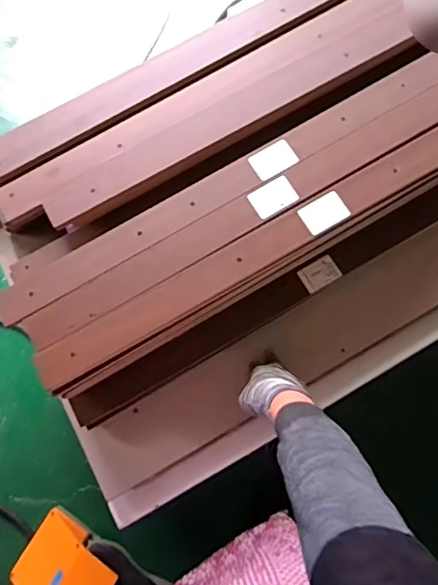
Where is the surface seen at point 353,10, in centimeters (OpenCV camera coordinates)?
(22.9, -48.3, 82.4)

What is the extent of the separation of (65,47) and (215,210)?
128.5cm

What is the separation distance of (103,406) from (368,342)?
44.5 centimetres

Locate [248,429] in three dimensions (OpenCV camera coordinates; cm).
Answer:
(4.4, 21.7, 85.6)

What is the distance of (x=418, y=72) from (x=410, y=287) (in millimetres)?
341

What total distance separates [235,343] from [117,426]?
22.3 centimetres

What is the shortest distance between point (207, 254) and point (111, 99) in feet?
1.091

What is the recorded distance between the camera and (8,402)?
1.372 meters

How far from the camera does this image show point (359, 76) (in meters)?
0.752

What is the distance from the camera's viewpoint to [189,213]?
69.6 cm

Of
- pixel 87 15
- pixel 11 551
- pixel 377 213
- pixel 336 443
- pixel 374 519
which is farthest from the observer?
pixel 87 15

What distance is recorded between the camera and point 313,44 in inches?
31.24

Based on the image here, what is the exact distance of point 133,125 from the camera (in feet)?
2.550

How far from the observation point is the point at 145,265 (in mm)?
687

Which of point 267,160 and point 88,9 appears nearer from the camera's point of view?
point 267,160

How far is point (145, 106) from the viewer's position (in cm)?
79.1

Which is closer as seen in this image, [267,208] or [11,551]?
[267,208]

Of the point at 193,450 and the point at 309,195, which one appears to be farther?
the point at 193,450

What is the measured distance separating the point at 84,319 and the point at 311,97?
468 mm

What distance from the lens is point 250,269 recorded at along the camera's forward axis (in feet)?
2.270

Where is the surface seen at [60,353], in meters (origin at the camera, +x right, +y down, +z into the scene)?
(-0.210, 0.078, 0.660)

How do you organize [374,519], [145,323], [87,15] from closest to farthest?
1. [374,519]
2. [145,323]
3. [87,15]

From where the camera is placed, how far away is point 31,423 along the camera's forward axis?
4.459 ft
